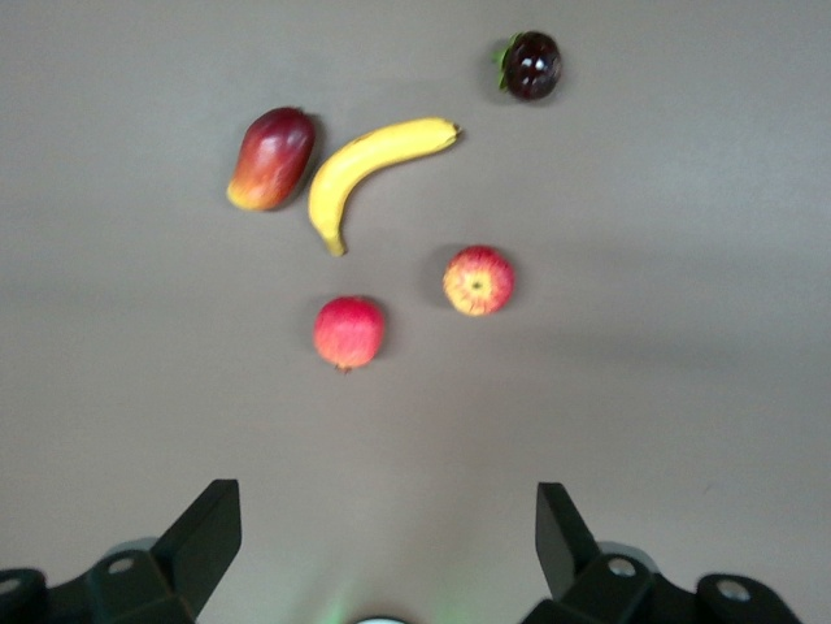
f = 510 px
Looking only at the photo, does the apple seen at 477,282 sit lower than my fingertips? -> No.
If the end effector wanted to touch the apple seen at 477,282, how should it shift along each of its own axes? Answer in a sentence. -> It's 68 millimeters to the right, 67 millimeters up and 360 millimeters forward.
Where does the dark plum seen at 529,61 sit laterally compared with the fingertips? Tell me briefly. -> Roughly 113 millimeters to the right.
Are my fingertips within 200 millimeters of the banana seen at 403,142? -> No.
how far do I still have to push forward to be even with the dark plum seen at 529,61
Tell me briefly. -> Roughly 334 millimeters ahead of the tips.
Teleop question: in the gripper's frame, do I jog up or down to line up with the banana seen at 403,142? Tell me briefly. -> Move the gripper up.
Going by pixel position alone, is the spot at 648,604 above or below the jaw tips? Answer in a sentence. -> The spot at 648,604 appears below the jaw tips in the image.
